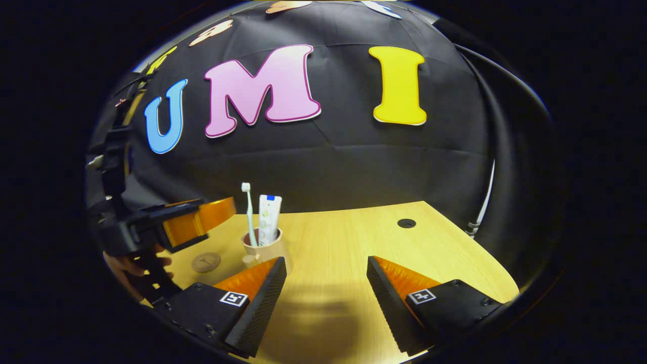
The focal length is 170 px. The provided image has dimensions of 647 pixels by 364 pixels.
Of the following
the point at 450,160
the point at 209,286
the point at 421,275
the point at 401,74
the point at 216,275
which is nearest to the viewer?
the point at 209,286

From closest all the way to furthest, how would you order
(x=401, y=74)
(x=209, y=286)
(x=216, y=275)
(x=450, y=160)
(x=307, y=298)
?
(x=209, y=286) → (x=307, y=298) → (x=216, y=275) → (x=401, y=74) → (x=450, y=160)

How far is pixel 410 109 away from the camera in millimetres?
357

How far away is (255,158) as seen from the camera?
1.481ft

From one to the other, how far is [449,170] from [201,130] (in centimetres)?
83.3

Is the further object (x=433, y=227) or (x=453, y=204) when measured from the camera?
(x=453, y=204)

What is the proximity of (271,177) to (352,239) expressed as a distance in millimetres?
314

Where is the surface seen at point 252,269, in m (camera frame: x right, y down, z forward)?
(-0.060, 0.079, 0.110)

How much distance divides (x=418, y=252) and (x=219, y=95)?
0.693 meters

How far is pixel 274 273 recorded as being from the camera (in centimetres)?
10.6

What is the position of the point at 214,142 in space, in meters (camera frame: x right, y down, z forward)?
(-0.353, -0.159, 0.414)

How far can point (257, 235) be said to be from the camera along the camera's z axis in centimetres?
27.4

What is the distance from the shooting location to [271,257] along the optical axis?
0.750 feet

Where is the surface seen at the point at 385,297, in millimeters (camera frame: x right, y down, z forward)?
(41, 84, 78)

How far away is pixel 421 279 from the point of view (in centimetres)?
8.2

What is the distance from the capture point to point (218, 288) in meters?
0.066

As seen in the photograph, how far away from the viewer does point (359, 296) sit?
19.5 centimetres

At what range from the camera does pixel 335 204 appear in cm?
52.6

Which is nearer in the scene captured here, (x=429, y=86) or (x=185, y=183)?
(x=429, y=86)

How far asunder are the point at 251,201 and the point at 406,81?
2.182ft

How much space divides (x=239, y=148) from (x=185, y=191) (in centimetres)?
38.7

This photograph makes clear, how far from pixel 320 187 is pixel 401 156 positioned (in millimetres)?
268

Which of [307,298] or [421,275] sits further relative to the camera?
[307,298]
